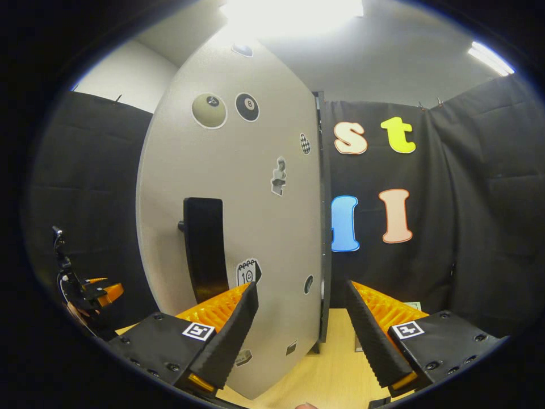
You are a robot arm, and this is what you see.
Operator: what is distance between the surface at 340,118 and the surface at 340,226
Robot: 64.8 centimetres.
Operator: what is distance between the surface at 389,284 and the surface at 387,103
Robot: 114.2 centimetres.
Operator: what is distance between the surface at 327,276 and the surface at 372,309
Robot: 33.4 centimetres.
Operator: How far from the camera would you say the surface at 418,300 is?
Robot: 55.3 centimetres.
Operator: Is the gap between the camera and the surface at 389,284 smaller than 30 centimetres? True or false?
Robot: False.
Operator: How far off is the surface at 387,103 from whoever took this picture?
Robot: 76.3 centimetres.
